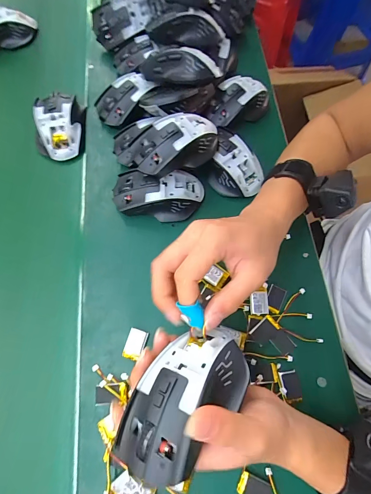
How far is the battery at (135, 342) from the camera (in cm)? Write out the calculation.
Edges: (140, 329), (129, 359)
Physical span: about 3.6 cm
Span in the image = sqrt((140 - 129)^2 + (359 - 329)^2) = 32 px
Focal length: about 290 px
Depth = focal length * physical span / span in the image = 290 * 3.6 / 32 = 32.6 cm
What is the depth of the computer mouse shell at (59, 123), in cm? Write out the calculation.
Edges: (59, 92), (59, 162)
Physical span: about 10.2 cm
Span in the image = 162 - 92 = 70 px
Depth = focal length * physical span / span in the image = 290 * 10.2 / 70 = 42.3 cm
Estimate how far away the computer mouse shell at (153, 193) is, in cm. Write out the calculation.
Edges: (113, 196), (204, 196)
Physical span: about 12.0 cm
Span in the image = 204 - 113 = 91 px
Depth = focal length * physical span / span in the image = 290 * 12.0 / 91 = 38.2 cm
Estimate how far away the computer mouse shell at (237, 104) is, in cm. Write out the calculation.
Edges: (210, 104), (268, 103)
Physical span: about 8.8 cm
Span in the image = sqrt((268 - 210)^2 + (104 - 103)^2) = 58 px
Depth = focal length * physical span / span in the image = 290 * 8.8 / 58 = 44.0 cm
